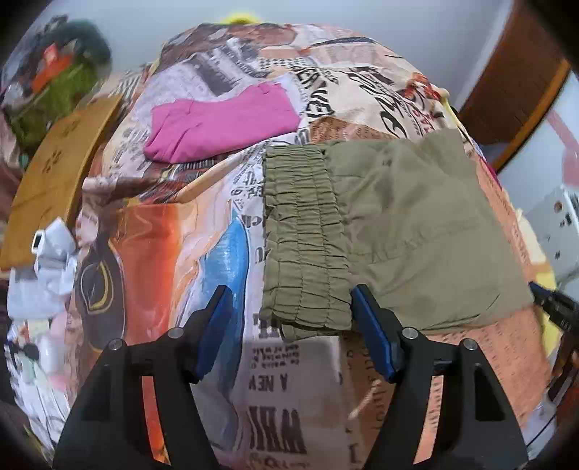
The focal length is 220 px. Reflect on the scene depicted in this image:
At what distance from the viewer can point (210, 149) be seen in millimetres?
289

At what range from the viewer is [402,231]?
13.8cm

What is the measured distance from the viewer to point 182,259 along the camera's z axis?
191 millimetres

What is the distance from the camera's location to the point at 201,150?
0.29 m

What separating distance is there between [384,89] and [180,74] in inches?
17.86

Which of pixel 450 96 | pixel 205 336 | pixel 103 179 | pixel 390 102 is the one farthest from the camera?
pixel 450 96

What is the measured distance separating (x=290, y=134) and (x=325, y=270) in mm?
228

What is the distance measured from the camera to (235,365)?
118 millimetres

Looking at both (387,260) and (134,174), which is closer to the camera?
(387,260)

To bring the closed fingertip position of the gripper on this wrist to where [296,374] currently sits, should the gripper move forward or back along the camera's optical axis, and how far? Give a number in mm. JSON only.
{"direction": "back", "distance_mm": 21}

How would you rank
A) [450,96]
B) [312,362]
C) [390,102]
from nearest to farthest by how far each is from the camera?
[312,362]
[390,102]
[450,96]

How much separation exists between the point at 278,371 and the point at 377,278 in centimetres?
8.0

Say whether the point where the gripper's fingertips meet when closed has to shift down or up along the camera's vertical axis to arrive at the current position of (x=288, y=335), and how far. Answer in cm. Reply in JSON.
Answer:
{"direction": "down", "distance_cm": 2.7}

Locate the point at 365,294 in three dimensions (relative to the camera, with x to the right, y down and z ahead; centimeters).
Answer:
(3.8, 3.1, 10.5)

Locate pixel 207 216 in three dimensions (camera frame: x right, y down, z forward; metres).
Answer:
(-0.096, -0.020, 0.245)

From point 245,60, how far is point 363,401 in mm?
651

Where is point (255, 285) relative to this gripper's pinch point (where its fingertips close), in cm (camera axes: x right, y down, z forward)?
(-2.6, 0.4, 3.0)

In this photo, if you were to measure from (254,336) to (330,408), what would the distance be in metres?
0.07

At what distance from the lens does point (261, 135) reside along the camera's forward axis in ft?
0.95

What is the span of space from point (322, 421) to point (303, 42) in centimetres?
75.4

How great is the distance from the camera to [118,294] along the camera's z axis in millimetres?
166

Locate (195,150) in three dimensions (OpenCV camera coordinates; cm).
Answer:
(-13.7, -12.0, 28.6)

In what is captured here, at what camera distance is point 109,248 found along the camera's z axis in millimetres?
193

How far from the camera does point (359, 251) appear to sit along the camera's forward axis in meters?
0.13

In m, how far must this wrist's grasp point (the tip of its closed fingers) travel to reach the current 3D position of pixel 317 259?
0.03

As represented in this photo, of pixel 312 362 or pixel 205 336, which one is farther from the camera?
pixel 312 362

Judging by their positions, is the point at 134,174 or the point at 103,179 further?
the point at 134,174
